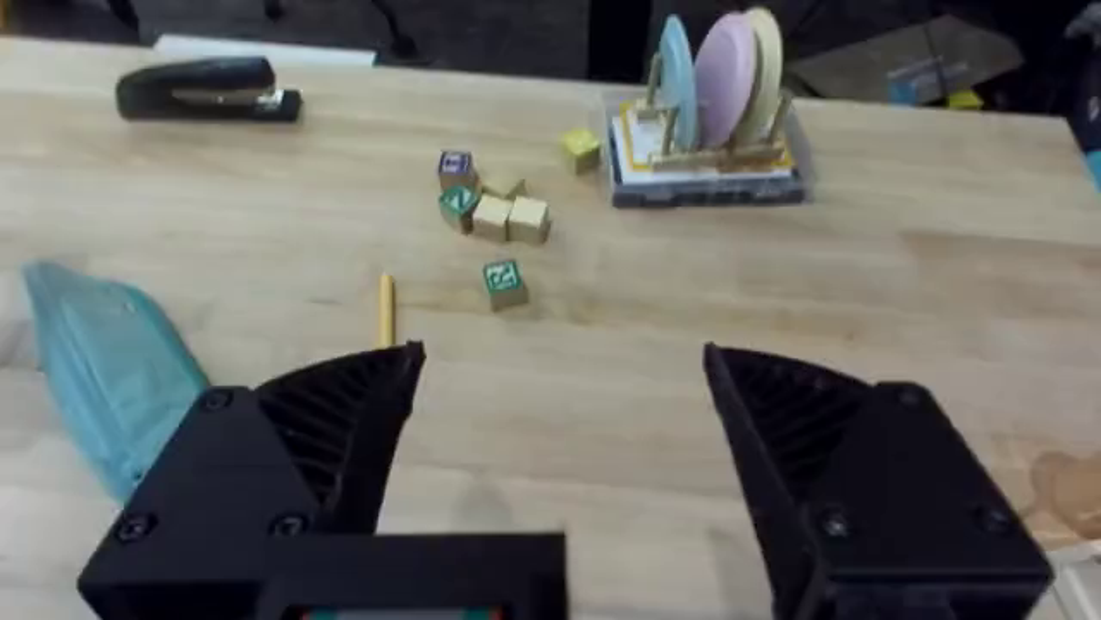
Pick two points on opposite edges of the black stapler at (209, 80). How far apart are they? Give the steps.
True span ≈ 6.4 cm
Edges: (209, 59), (209, 119)
Apparent span = 119 − 59 = 60 px
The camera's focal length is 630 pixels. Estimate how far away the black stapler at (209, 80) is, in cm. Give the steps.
Depth = focal length × true span / apparent span = 630 × 6.4 / 60 = 67.2 cm
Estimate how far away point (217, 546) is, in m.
0.105
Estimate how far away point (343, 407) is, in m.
0.150
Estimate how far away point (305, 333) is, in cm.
53.7
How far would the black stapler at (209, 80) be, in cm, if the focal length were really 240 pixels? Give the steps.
Depth = focal length × true span / apparent span = 240 × 6.4 / 60 = 25.6 cm
